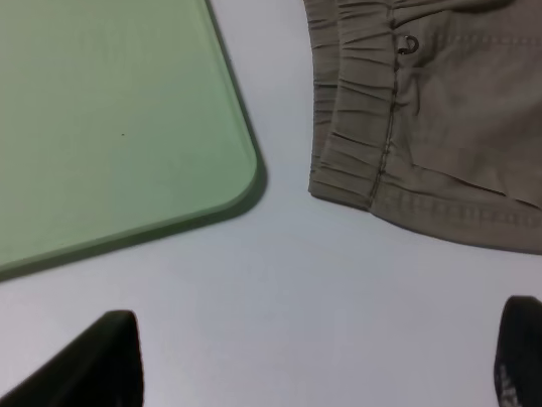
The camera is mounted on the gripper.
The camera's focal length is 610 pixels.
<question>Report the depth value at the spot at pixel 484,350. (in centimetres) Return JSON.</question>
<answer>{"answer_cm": 34.7}</answer>
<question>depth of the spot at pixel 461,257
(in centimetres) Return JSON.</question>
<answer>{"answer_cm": 37.7}</answer>
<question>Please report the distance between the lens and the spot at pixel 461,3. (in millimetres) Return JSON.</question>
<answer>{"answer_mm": 463}</answer>
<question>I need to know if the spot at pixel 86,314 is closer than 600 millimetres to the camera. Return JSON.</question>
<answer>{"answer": true}</answer>
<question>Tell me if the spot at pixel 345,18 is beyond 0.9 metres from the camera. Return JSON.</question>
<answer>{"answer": false}</answer>
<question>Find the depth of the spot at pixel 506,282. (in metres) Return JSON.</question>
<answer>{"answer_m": 0.367}</answer>
